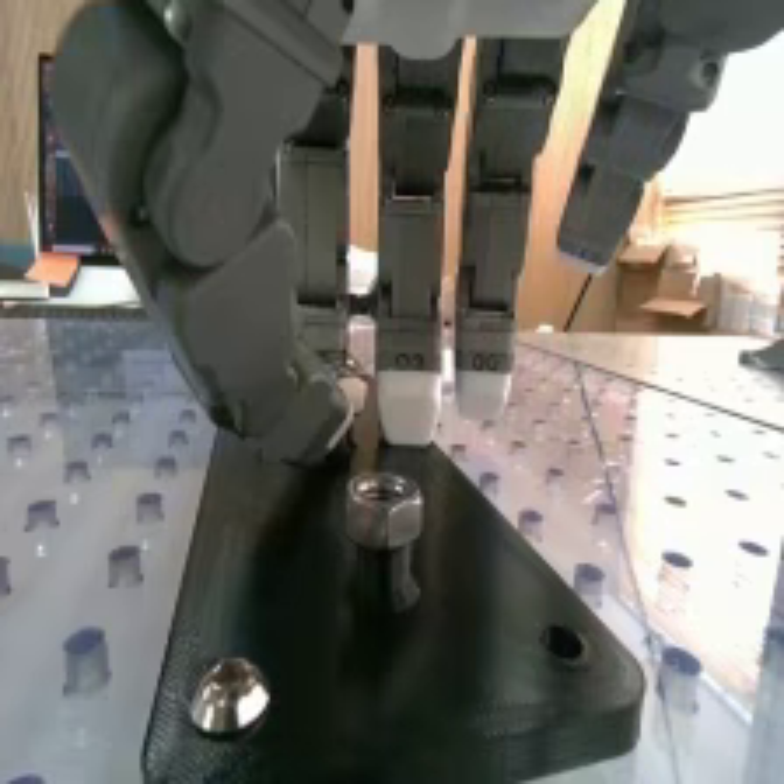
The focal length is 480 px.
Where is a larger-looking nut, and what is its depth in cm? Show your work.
Location: (386, 509)
Edges: (348, 511), (421, 511)
Size in pixels = 421 − 348 = 73 px
True size ≈ 1.2 cm
Distance = focal length × true size / size in pixels = 480 × 1.2 / 73 = 7.9 cm
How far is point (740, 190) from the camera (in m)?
2.848
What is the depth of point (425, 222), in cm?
15.4
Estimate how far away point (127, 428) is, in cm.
17.7
